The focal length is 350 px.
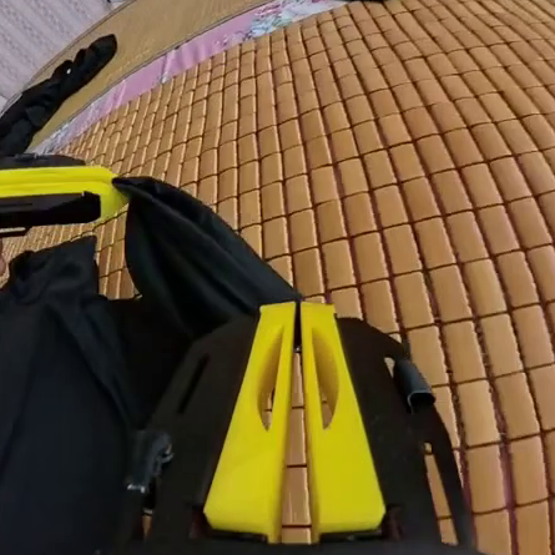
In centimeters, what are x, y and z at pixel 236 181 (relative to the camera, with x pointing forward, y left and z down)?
(35.0, 4.2, -9.8)

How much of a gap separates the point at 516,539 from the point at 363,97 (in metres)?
0.387

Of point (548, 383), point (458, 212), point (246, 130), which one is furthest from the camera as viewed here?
point (246, 130)

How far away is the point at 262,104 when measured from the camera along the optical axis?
38.7 centimetres

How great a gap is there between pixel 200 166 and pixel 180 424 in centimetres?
35.9

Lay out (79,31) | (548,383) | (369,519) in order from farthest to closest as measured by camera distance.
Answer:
(79,31)
(548,383)
(369,519)

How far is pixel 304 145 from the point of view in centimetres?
33.3

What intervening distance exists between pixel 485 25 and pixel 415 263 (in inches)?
12.98

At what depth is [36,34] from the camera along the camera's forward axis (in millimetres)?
1178

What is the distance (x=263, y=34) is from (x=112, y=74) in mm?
451

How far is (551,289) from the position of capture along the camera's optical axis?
7.45 inches

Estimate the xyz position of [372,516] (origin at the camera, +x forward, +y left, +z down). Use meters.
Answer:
(0.054, -0.017, 0.044)

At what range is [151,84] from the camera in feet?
1.843

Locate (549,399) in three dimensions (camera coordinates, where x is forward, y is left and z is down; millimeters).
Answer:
(165, -166, 72)

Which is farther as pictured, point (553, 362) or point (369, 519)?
point (553, 362)

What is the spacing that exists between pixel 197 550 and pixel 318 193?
283 millimetres

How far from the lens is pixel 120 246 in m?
0.395

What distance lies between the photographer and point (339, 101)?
336 millimetres

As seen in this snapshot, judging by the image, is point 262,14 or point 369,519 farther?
point 262,14

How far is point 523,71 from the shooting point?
262 mm

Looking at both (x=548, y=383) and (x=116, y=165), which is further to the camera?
(x=116, y=165)

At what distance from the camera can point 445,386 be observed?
198mm

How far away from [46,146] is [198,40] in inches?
18.00
